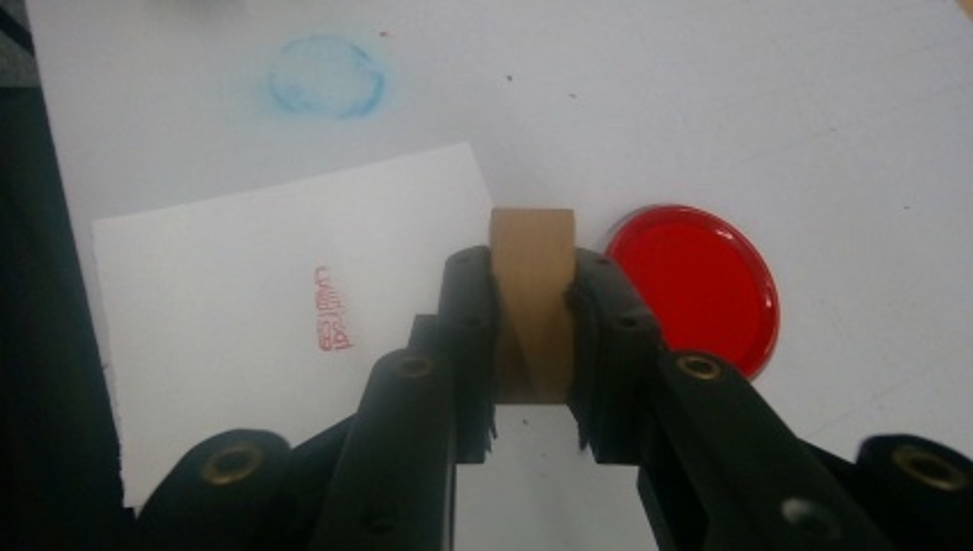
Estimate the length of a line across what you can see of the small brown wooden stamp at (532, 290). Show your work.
Actual span ≈ 3.8 cm
Opposite edges: (532, 210), (532, 402)
Apparent span = 402 − 210 = 192 px
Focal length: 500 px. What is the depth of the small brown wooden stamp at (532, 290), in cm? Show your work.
Depth = focal length × actual span ÷ apparent span = 500 × 3.8 ÷ 192 = 9.9 cm
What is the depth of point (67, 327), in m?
0.168
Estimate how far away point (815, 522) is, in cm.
4.9
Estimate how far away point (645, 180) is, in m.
0.227
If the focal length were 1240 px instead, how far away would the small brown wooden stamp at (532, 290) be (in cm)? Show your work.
Depth = focal length × actual span ÷ apparent span = 1240 × 3.8 ÷ 192 = 24.5 cm
